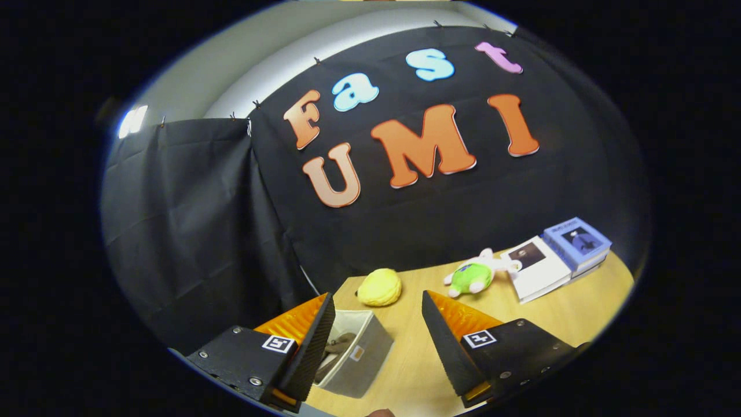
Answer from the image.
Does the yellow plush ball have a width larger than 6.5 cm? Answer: yes
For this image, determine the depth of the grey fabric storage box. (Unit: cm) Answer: about 28.3 cm
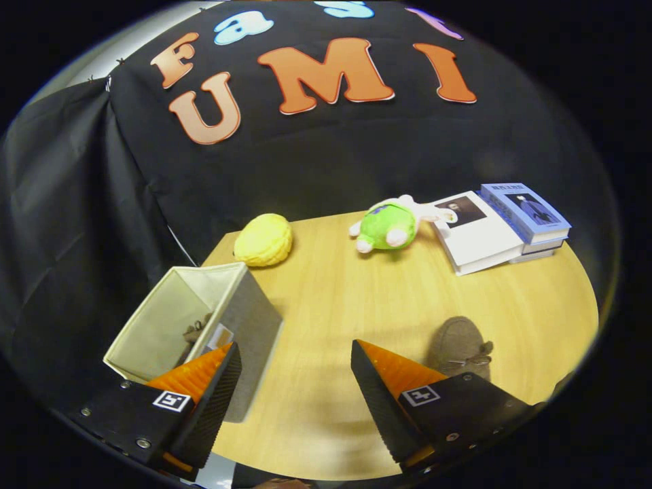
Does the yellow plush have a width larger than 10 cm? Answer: yes
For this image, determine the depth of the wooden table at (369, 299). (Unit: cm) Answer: about 39.5 cm
